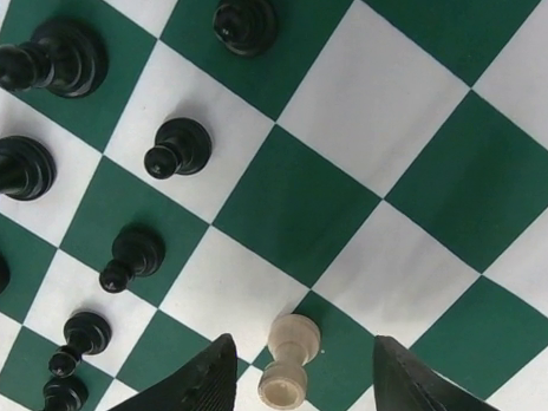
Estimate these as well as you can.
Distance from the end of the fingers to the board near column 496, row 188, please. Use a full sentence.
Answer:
The board near column 496, row 188 is located 0.069 meters from the end effector's fingertips.
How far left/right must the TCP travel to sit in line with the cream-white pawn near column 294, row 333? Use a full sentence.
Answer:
For the fingers to line up with the cream-white pawn near column 294, row 333, the hand should shift 0.003 meters to the left.
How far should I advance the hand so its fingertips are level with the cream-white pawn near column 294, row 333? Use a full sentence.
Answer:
The fingertips would draw level with the cream-white pawn near column 294, row 333 after a forward move of 0.008 meters.
